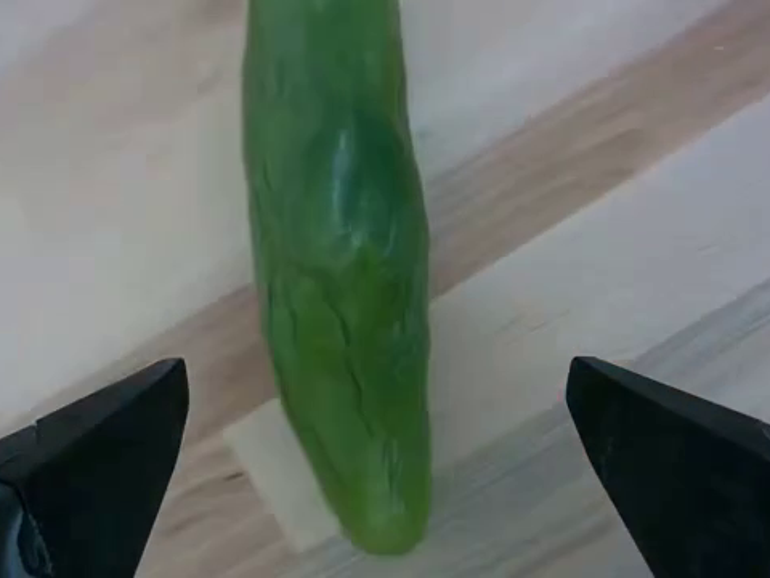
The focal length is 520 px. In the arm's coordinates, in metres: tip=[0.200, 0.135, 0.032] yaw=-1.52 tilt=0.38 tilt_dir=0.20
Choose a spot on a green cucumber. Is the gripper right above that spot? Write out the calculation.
Green cucumber: pixel (342, 289)
Spot straight below the gripper: (377, 377)
Offset right in the picture ≈ -0.008 m
Offset up in the picture ≈ 0.020 m
Picture right, in the arm's axes = (cos(yaw), sin(yaw)) = (cos(-1.52), sin(-1.52)) = (0.051, -0.999)
Picture up, in the arm's axes = (-sin(yaw), cos(yaw)) = (0.999, 0.051)
Move = offset right * picture right + offset up * picture up = -0.008 * (0.051, -0.999) + 0.020 * (0.999, 0.051) = (0.020, 0.009) m
Goal = tip + move = (0.200, 0.135) + (0.020, 0.009) = (0.220, 0.144) m
Distance to move = sqrt(0.020^2 + 0.009^2) = 0.022 m
Lined up (within 0.02 m)? 0.022 >= 0.02, so no
